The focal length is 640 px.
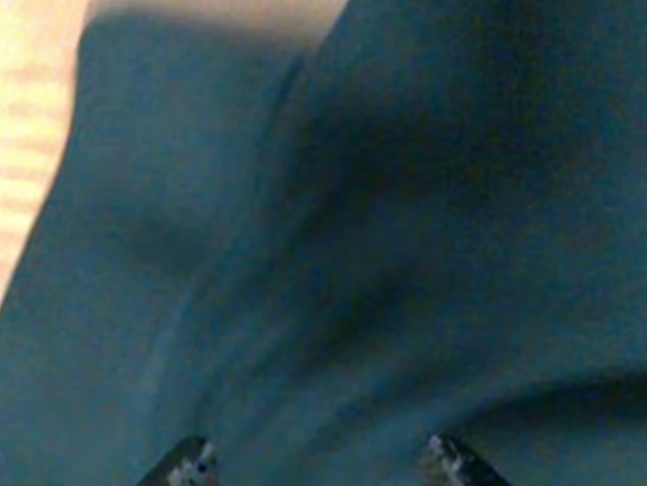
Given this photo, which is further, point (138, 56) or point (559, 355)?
point (138, 56)

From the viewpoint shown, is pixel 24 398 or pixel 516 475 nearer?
pixel 516 475

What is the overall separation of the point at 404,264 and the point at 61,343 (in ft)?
0.36

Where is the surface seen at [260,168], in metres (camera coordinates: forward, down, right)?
(0.196, -0.023, -0.019)

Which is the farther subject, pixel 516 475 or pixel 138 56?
pixel 138 56

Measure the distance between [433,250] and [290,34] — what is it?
0.264 ft

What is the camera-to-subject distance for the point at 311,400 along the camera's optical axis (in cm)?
18.8

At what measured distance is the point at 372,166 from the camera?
0.19 m

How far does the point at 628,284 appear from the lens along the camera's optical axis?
18.0 centimetres

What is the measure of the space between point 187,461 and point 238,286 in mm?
113

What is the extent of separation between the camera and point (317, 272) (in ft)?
0.63

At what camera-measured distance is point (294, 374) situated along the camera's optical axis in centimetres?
19.0

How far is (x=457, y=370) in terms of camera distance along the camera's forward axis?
18.4cm

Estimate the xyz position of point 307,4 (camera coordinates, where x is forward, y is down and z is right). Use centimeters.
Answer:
(19.9, -7.4, -0.5)

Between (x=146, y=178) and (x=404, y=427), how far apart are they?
0.359 feet

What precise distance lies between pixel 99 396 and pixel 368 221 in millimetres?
99

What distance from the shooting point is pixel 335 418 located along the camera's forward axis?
18.7 cm

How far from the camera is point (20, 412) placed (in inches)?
7.85

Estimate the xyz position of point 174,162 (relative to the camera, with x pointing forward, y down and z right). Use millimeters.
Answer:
(200, -25, -47)

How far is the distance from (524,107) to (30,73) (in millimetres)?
158

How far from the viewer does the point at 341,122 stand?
0.20 m
